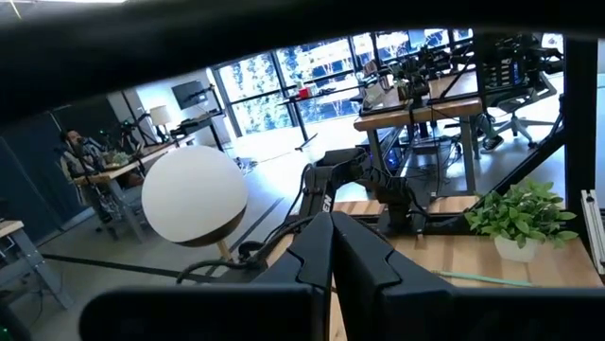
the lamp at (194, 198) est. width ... 0.190 metres
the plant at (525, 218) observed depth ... 0.541 metres
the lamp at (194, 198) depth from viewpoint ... 0.558 metres
